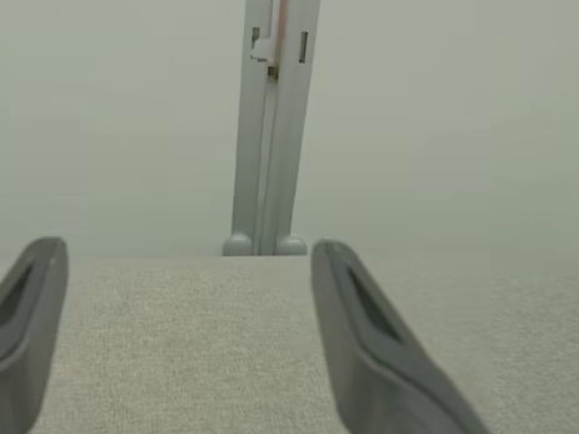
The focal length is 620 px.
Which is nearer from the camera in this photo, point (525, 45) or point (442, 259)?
point (442, 259)

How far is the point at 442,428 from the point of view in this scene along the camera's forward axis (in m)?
0.075

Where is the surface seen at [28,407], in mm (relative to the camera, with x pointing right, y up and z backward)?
(-36, -27, -80)

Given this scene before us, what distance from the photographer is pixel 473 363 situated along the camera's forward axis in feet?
1.247

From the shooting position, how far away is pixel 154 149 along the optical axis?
2.440 ft

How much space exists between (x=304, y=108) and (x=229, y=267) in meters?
0.341

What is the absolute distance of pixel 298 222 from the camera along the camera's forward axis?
2.710 feet

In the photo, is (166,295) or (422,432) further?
(166,295)

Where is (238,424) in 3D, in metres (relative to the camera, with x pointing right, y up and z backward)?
(-0.025, -0.103, -0.303)

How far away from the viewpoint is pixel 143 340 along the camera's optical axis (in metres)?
0.358

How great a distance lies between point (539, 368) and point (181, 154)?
0.492m

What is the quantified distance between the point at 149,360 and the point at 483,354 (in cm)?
19.8

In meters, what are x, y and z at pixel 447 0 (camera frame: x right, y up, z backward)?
(0.178, 0.250, -0.754)

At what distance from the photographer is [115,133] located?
721 millimetres

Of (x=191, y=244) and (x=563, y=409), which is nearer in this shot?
(x=563, y=409)

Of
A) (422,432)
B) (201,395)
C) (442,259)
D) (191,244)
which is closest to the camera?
(422,432)

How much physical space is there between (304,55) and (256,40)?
0.058 m

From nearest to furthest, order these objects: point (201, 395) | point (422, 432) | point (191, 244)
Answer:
point (422, 432) → point (201, 395) → point (191, 244)

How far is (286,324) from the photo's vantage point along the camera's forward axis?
39.4cm

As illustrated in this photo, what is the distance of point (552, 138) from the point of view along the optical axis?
86.7 centimetres

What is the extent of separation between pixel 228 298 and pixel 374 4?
454mm

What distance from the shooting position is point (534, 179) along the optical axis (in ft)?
2.911

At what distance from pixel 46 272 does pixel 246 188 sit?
712 mm
